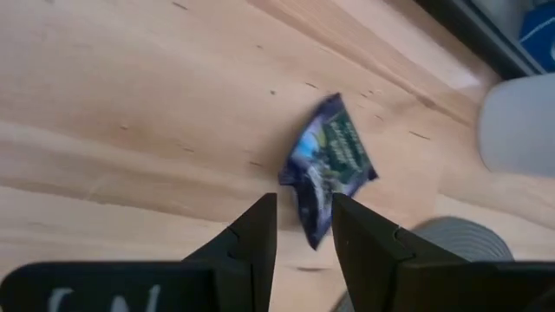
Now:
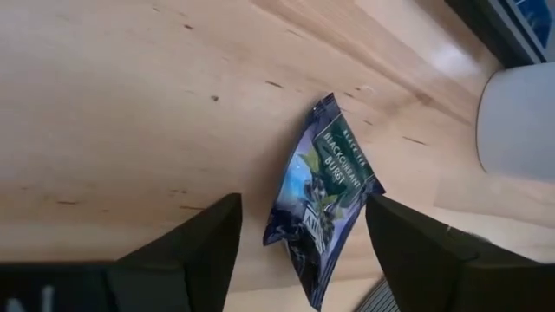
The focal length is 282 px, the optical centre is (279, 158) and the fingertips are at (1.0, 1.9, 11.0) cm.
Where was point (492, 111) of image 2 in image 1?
[490, 115]
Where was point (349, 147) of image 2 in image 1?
[350, 136]
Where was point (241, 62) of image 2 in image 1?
[289, 70]
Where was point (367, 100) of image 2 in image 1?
[378, 100]
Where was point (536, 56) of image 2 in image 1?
[529, 70]
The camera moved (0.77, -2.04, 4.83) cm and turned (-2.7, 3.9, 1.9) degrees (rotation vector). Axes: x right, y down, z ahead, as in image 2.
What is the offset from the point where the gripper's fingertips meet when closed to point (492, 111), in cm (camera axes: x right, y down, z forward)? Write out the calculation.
Match in image 1: (490, 115)
Lens distortion: small
Without the rotation = (490, 115) rotated by (2.7, -3.9, -1.9) degrees = (461, 97)
Shift in x = 461 − 492 = -31 px
Pixels from centre = 461 − 279 = 182 px
Depth = (focal length × move right − pixels from centre × move ahead) ÷ shift = (282 × 0.77 − 182 × 4.83) ÷ (-31) = (217.14 − 879.06) ÷ (-31) = -661.92 ÷ (-31) = 21.4 cm
Right of the camera ≈ 16.4 cm
Down from the camera ≈ -3.6 cm
From the fingertips = (right, down, depth) − fingertips = (16.4, -3.6, 21.4) − (1.0, 1.9, 11.0) = (15.4, -5.5, 10.4) cm
Between the fingers? no
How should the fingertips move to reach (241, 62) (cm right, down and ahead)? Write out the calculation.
Match in image 1: (289, 70)
Lens distortion: small
Without the rotation = (289, 70) rotated by (2.7, -3.9, -1.9) degrees = (267, 55)
Shift in x = 267 − 241 = 26 px
Pixels from centre = 267 − 279 = -12 px
Depth = (focal length × move right − pixels from centre × move ahead) ÷ shift = (282 × 0.77 − (-12) × 4.83) ÷ 26 = (217.14 − (-57.96)) ÷ 26 = 275.1 ÷ 26 = 10.6 cm
Right of the camera = (x − centre x) × depth ÷ focal length = (241 − 279) × 10.6 ÷ 282 = -1.4 cm
Down from the camera = (y − centre y) × depth ÷ focal length = (62 − 158) × 10.6 ÷ 282 = -3.6 cm
From the fingertips = (right, down, depth) − fingertips = (-1.4, -3.6, 10.6) − (1.0, 1.9, 11.0) = (-2.4, -5.5, -0.4) cm
Between the fingers? no
